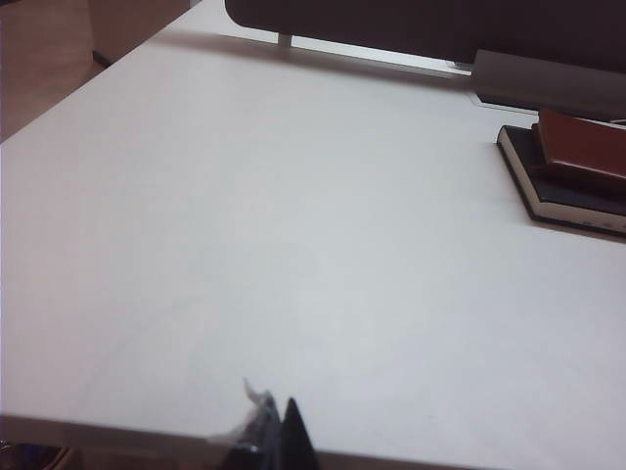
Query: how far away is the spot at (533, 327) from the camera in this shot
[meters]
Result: approx. 0.300 meters
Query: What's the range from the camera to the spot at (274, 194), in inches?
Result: approx. 15.3 inches
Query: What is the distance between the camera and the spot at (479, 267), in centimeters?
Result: approx. 34.5 centimeters
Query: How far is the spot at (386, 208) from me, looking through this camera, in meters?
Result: approx. 0.396 meters
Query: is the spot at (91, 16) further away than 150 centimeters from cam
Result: yes
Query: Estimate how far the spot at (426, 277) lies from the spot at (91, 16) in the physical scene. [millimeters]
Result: approx. 2154 millimeters
